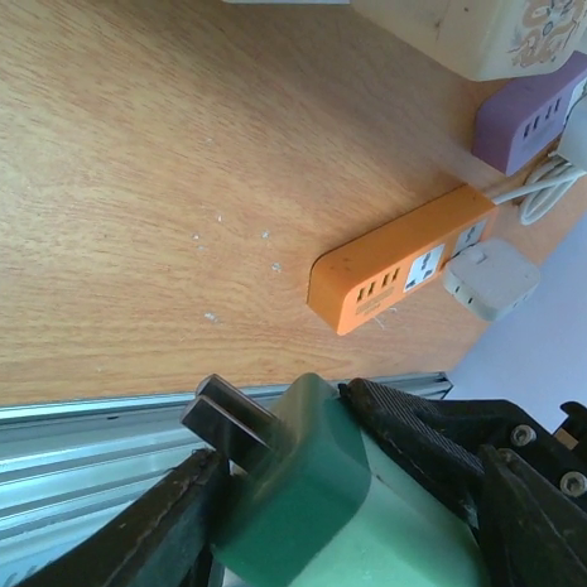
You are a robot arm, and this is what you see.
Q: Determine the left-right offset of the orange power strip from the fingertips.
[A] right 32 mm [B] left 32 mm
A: A
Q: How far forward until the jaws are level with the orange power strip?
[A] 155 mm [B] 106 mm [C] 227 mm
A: C
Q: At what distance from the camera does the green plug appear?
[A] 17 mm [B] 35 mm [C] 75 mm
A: C
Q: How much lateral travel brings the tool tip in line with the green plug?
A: left 7 mm
